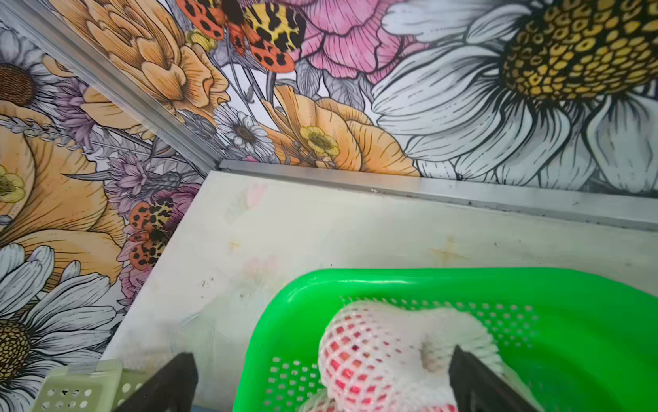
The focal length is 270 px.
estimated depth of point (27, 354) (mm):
437
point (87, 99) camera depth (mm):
457
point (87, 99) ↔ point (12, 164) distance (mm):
144
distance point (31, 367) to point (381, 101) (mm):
693
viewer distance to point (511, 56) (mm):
192
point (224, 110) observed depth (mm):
439
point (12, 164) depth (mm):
399
